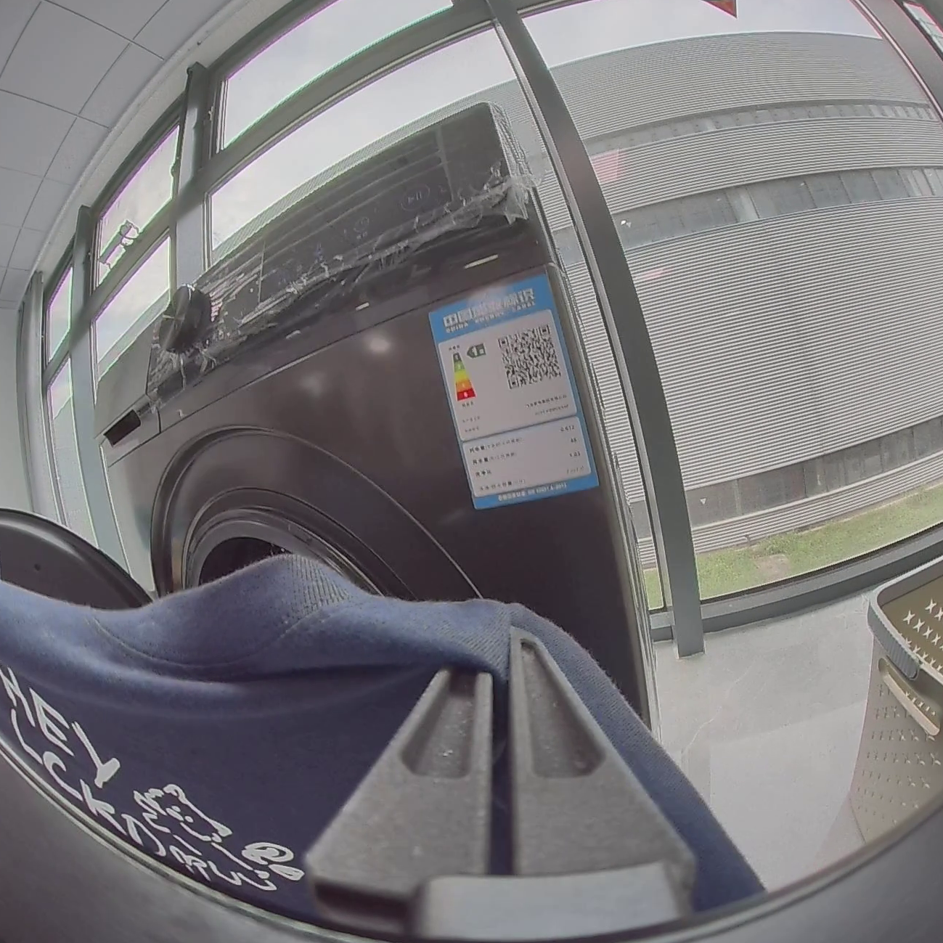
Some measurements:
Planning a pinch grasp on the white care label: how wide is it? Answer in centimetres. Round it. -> 7 centimetres
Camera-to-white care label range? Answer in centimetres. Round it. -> 19 centimetres
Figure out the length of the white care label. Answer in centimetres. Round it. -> 11 centimetres
